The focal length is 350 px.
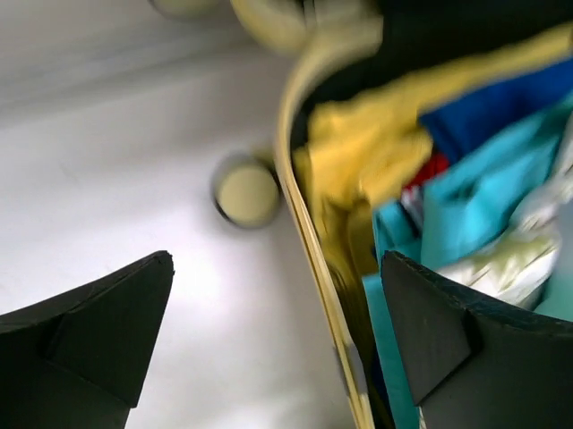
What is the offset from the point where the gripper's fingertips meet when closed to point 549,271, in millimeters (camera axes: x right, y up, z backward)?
(125, -8, -9)

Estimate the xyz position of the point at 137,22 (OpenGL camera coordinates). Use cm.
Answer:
(-14.1, 18.3, -32.1)

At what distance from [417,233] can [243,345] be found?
0.657 feet

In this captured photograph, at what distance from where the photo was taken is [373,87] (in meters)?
0.263

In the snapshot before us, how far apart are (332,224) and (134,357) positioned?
185 mm

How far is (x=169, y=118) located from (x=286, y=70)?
0.398 ft

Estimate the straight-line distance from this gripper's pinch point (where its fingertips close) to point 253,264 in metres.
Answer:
0.179

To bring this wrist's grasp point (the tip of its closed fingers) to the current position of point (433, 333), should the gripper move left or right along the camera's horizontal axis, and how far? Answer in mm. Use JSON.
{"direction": "right", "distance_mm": 46}

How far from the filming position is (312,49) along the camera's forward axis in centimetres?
22.5

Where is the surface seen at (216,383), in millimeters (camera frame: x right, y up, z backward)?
(-66, -148, -314)

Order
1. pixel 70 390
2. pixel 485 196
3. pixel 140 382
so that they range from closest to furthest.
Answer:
pixel 70 390 < pixel 140 382 < pixel 485 196

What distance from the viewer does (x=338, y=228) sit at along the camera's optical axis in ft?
0.903

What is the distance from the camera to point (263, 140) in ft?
1.090

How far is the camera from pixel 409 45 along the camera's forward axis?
245 mm

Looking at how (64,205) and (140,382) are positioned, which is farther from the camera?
(64,205)

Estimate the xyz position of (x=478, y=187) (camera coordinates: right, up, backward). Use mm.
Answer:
(93, 16, -170)

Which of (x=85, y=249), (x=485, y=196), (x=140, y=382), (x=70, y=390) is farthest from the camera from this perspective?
(x=85, y=249)

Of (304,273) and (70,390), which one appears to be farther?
(304,273)

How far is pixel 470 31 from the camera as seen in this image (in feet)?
0.827

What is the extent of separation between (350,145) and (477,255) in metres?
0.118

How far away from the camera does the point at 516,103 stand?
0.227 meters

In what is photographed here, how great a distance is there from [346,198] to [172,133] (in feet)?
0.578

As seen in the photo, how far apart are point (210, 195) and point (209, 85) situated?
106 mm

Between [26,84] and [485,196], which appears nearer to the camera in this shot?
[485,196]

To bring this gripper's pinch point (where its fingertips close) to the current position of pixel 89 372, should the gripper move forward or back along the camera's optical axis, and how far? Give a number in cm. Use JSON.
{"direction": "back", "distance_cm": 6.0}

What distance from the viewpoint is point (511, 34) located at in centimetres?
26.1

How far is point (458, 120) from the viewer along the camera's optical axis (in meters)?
0.230
